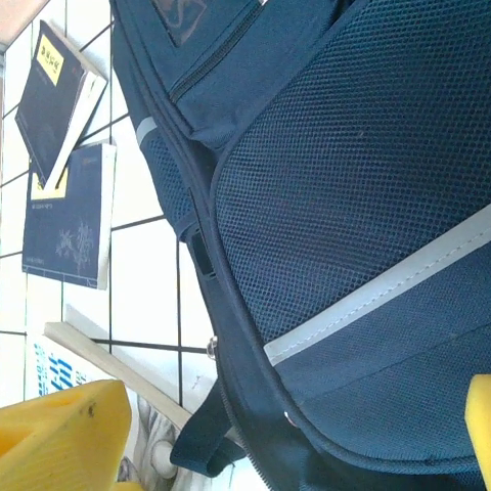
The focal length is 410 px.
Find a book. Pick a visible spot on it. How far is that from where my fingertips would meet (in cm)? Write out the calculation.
Where the fingertips would meet: at (297, 398), depth ≈ 9.3 cm
Book: at (64, 87), depth ≈ 41.2 cm
Forward = object depth − fingertip depth = 41.2 − 9.3 = 31.9 cm
Right of the fingertips ≈ -23.2 cm
Down from the fingertips ≈ -20.1 cm
Total distance = √(forward² + right² + down²) = √(31.9² + (-23.2)² + (-20.1)²) = 44.3 cm
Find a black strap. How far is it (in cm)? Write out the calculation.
Pixel: (203, 450)
Opposite edges: (190, 419), (243, 456)
Apparent span = √((243 − 190)² + (456 − 419)²) = 65 px
Real span ≈ 3.9 cm
Distance from the camera = focal length × real span / apparent span = 410 × 3.9 / 65 = 24.6 cm
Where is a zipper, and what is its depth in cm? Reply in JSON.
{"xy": [182, 86], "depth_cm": 22.6}
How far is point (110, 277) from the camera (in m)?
0.360
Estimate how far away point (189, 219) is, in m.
0.247
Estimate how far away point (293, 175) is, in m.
0.173
